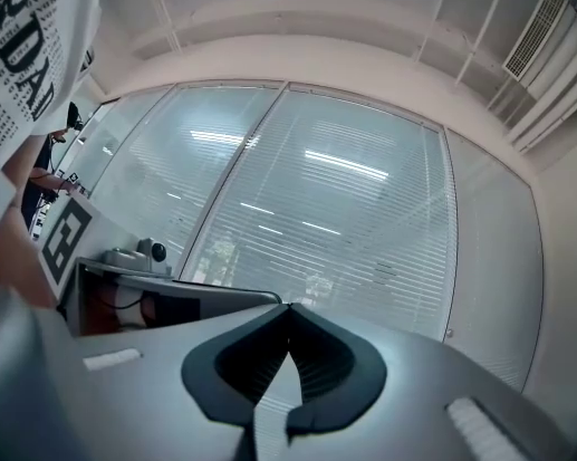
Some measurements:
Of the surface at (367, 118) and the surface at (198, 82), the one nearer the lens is the surface at (367, 118).
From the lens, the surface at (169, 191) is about 80 cm away.
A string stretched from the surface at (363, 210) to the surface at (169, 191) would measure 100 cm.
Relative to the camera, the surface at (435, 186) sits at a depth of 73 cm.
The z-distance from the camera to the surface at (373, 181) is 75 cm.
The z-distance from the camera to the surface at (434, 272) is 62 cm.
